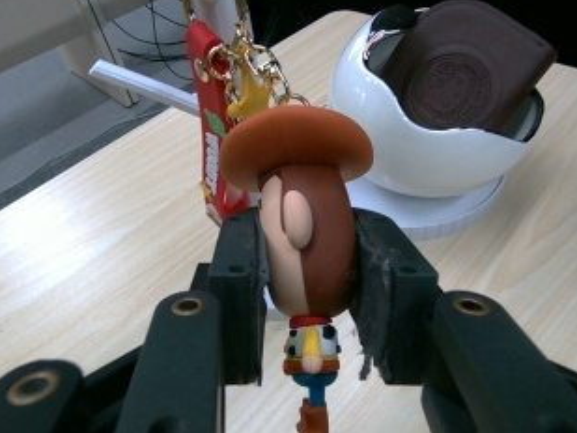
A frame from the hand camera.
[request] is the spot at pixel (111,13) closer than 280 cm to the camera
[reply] Yes
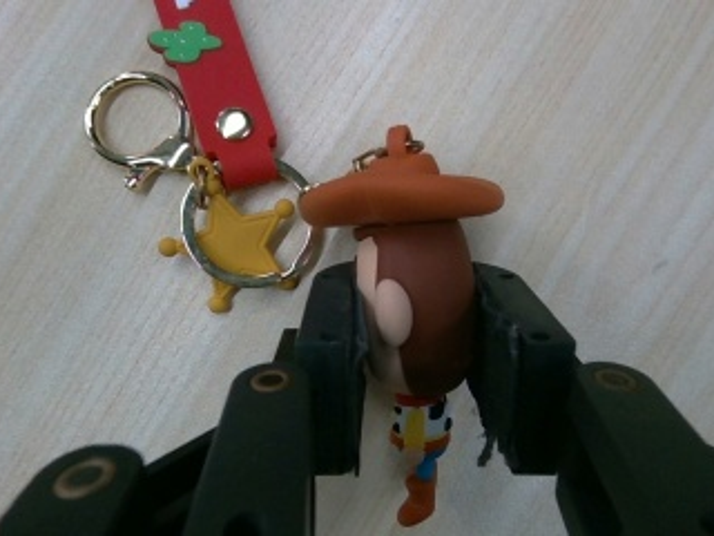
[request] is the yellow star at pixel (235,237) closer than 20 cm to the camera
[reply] Yes
